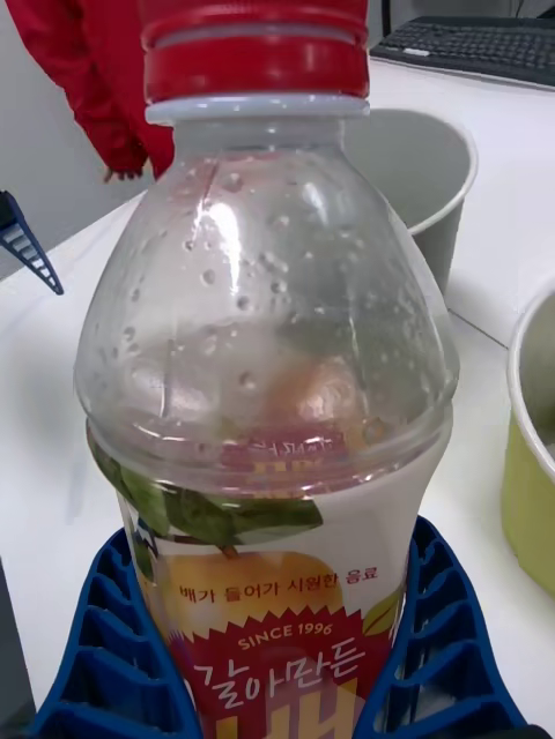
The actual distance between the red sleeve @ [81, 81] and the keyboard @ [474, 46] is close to 756 millimetres.
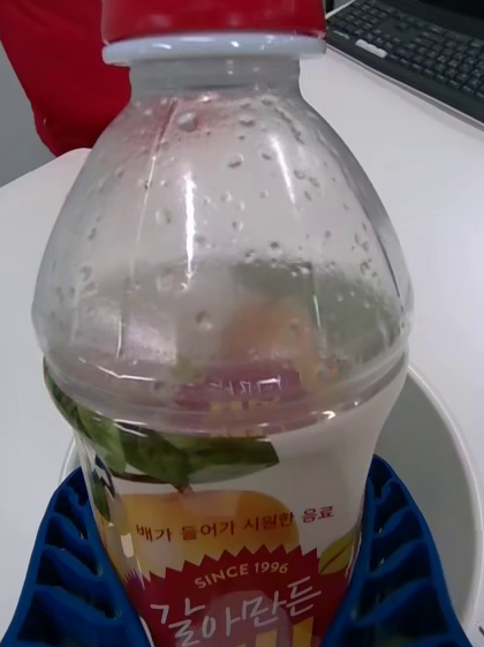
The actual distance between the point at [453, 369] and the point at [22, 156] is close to 1610 millimetres.
